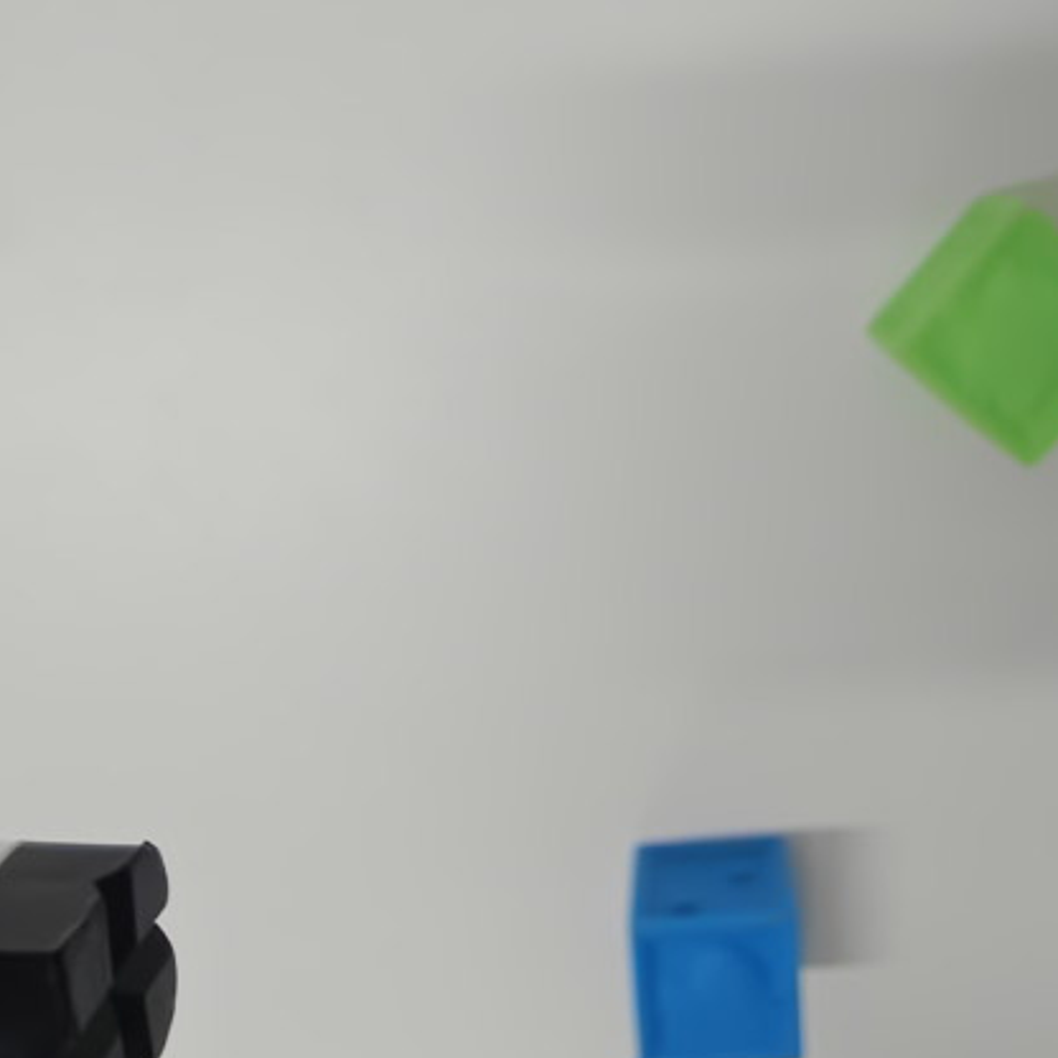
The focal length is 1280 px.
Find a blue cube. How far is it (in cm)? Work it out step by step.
Position in the image: (715, 952)
Opposite edges: (631, 957), (799, 948)
Apparent size = sqrt((799 - 631)^2 + (957 - 948)^2) = 168 px
True size: about 5.3 cm
Depth = focal length * true size / apparent size = 1280 * 5.3 / 168 = 40.4 cm
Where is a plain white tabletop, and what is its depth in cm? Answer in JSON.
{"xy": [331, 438], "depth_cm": 41.4}
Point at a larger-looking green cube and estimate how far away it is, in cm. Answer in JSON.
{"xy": [1016, 329], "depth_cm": 36.2}
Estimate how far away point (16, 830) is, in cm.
44.6
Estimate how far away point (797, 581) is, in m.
0.431
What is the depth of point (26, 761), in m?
0.440
